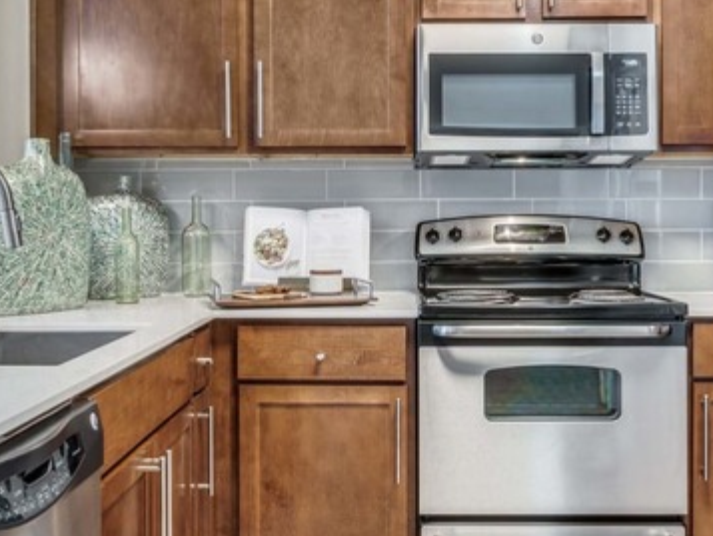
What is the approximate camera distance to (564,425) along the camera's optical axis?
7.64ft

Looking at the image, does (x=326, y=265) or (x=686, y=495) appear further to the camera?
(x=326, y=265)

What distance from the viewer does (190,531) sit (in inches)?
87.8

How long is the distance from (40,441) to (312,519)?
1361 millimetres

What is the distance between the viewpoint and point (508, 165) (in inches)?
109

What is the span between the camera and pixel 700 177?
2.86 meters

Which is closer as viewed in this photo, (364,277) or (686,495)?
(686,495)

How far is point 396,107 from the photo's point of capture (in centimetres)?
258

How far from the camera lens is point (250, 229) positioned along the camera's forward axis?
114 inches

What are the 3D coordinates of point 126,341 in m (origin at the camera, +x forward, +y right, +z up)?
(1.81, -0.46, -0.14)

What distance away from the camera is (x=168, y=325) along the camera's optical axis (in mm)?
2087

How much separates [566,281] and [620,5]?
2.82 feet

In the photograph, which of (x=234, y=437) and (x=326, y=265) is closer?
(x=234, y=437)

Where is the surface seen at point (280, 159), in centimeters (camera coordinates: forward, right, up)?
(283, -24, 35)

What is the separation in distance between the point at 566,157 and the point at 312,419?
1071mm

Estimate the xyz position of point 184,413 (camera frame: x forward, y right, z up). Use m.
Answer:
(2.11, -0.40, -0.34)

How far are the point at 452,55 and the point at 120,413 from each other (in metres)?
1.42

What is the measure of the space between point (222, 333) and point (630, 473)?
3.75ft

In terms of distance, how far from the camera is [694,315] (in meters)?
2.33

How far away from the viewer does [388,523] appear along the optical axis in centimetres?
241

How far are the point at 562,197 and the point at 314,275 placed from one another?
2.86 ft
